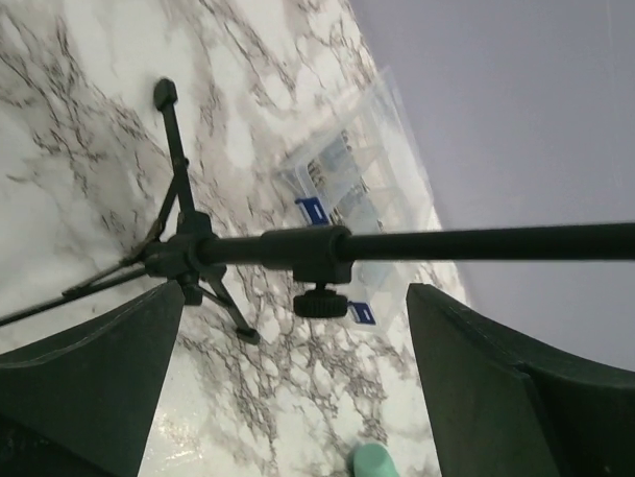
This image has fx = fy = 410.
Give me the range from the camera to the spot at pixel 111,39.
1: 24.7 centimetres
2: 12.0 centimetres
1
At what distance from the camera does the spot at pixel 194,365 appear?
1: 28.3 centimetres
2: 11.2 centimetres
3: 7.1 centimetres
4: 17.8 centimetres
1
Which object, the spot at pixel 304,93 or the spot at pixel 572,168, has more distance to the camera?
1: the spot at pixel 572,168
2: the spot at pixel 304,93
1
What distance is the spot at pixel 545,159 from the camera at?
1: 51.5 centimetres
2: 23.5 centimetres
1
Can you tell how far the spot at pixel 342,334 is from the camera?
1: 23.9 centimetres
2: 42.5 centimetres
2
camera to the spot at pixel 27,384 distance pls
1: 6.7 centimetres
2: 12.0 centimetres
1
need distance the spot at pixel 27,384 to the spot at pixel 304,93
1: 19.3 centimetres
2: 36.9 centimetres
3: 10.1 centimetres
2
